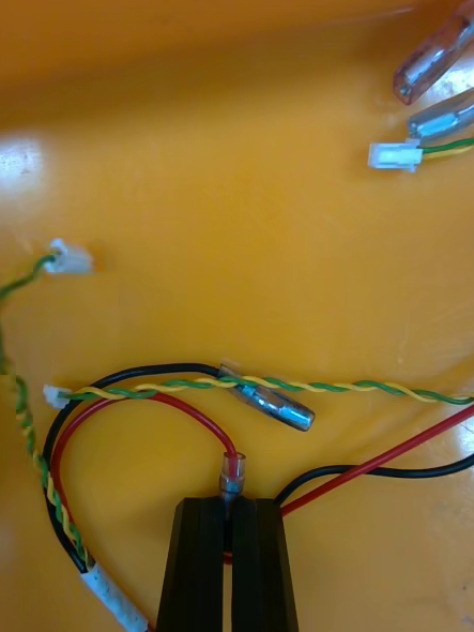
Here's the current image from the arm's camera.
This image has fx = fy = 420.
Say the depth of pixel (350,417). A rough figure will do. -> about 0.10 metres
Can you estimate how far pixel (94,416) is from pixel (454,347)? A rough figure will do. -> about 0.08 metres
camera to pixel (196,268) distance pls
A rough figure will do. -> about 0.09 metres
